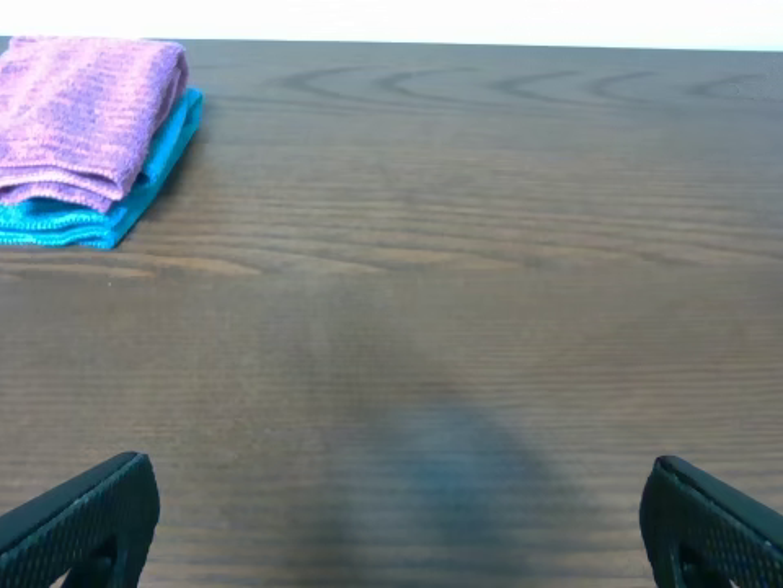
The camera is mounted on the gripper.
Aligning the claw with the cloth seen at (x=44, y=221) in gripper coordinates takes 21.0 centimetres to the left and 2.6 centimetres down.
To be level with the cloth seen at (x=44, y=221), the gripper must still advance 23.0 centimetres.
